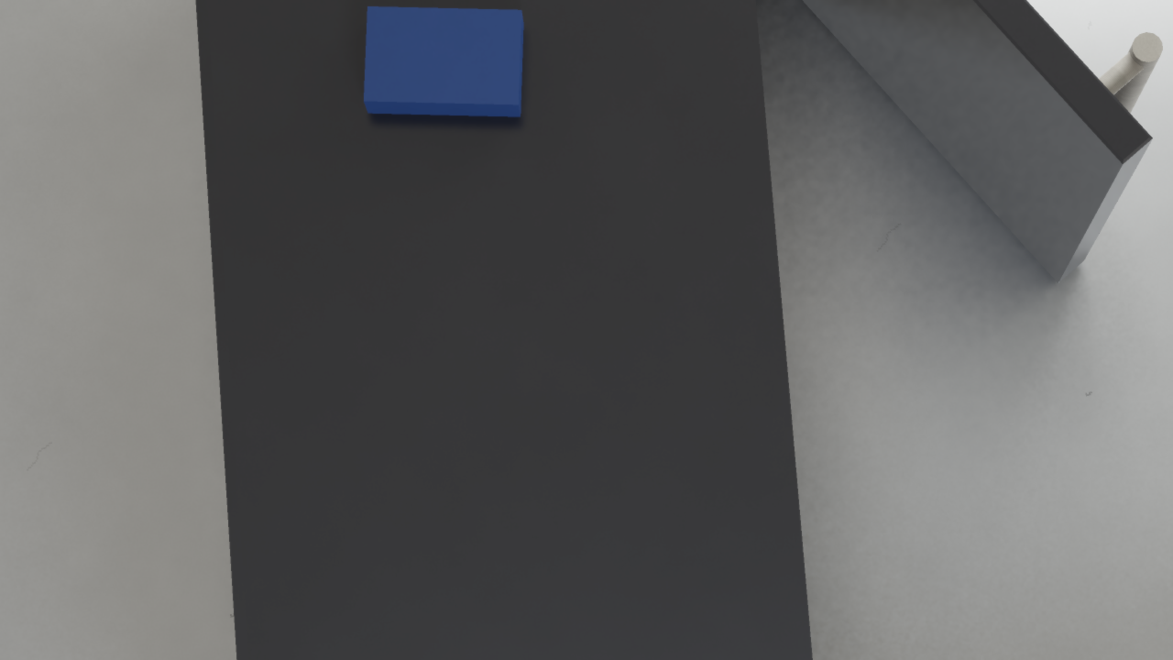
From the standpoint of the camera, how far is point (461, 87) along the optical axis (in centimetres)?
133.8

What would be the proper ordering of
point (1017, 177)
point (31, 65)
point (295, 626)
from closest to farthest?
point (295, 626)
point (1017, 177)
point (31, 65)

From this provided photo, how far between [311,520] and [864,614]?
0.31 metres

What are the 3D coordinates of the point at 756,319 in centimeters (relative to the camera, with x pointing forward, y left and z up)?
(134.2, -5.8, 0.4)

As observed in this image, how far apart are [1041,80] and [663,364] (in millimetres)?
165

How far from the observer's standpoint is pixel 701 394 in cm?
133.8

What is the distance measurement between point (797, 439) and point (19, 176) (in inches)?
13.14

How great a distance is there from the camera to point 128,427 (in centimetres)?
158.0

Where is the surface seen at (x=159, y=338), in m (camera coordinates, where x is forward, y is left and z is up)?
(1.586, 0.172, -0.004)

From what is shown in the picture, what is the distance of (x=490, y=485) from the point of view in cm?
133.5

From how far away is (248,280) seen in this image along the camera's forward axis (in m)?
1.35

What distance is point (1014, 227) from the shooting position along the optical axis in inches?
61.92

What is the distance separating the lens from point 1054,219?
150.0 centimetres

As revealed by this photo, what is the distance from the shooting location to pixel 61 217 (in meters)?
1.59

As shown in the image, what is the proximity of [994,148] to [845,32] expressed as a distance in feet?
0.34

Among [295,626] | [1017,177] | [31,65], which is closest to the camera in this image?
[295,626]

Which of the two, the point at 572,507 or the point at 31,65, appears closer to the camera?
the point at 572,507

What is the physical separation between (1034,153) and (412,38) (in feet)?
0.82

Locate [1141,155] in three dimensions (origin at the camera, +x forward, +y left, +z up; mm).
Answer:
(1372, -194, 61)

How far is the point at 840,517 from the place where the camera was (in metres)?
1.57

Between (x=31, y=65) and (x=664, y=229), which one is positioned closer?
(x=664, y=229)

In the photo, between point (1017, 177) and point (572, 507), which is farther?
point (1017, 177)

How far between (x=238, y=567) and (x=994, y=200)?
0.39 metres
